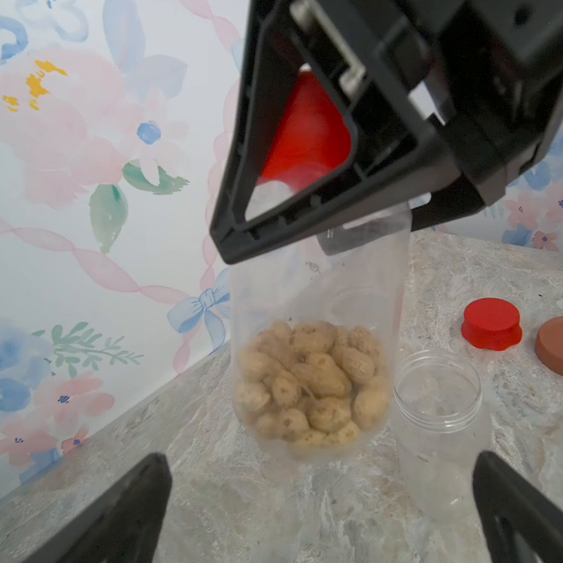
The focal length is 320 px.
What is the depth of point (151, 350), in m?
0.519
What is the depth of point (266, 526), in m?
0.304
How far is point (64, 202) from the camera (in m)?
0.412
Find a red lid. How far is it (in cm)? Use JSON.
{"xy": [491, 329], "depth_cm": 38.9}
